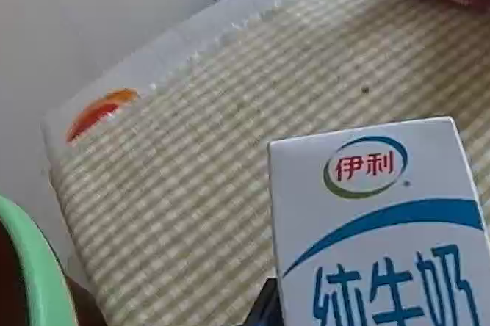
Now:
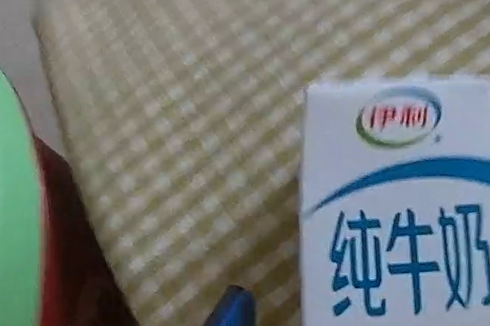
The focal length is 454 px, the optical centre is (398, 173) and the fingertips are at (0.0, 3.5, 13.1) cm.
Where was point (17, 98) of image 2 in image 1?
[49, 245]
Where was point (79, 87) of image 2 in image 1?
[98, 241]
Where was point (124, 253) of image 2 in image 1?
out of view
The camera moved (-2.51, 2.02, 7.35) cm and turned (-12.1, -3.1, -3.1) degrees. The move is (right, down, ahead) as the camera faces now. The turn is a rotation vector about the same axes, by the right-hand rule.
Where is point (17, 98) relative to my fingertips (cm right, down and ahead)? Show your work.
Same point in image 1: (49, 245)
Lens distortion: large, but it has little effect on this depth
Corrected for the turn = (49, 245) rotated by (12.1, 3.1, 3.1) degrees = (88, 130)
Shift in x = 88 - 17 = 71 px
Pixels from centre = 88 - 398 = -310 px
Depth = (focal length * move right - pixels from centre * move ahead) / shift = (454 * (-2.51) - (-310) * 7.35) / 71 = (-1139.54 - (-2278.5)) / 71 = 1138.96 / 71 = 16.0 cm
Right of the camera: about -18.5 cm
Down from the camera: about -3.7 cm
Offset = (right, down, depth) - fingertips = (-18.5, -3.7, 16.0) - (0.0, 3.5, 13.1) = (-18.5, -7.2, 2.9) cm
If I closed now, would that point be between the fingertips? no
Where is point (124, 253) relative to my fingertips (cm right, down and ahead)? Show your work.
Same point in image 1: out of view, so can't triangulate
Estimated depth: about 14.0 cm
Right of the camera: about -9.9 cm
Down from the camera: about 2.9 cm
Offset = (right, down, depth) - fingertips = (-9.9, 2.9, 14.0) - (0.0, 3.5, 13.1) = (-9.9, -0.6, 0.9) cm
If I closed now, would that point be between the fingertips? no
